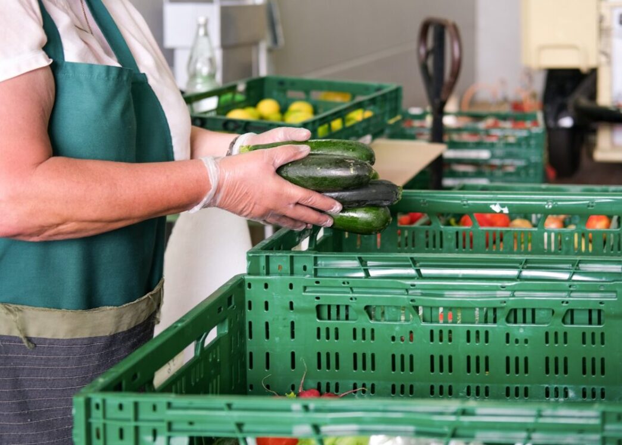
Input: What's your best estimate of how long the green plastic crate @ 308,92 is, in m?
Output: Best guess, 0.50 m.
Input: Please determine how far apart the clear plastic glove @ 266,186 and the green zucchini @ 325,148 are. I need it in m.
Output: 0.15 m or so.
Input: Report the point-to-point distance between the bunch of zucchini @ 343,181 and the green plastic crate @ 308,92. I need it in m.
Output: Somewhere around 1.35 m.
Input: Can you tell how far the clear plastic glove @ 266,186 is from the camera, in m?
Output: 1.99 m or so.
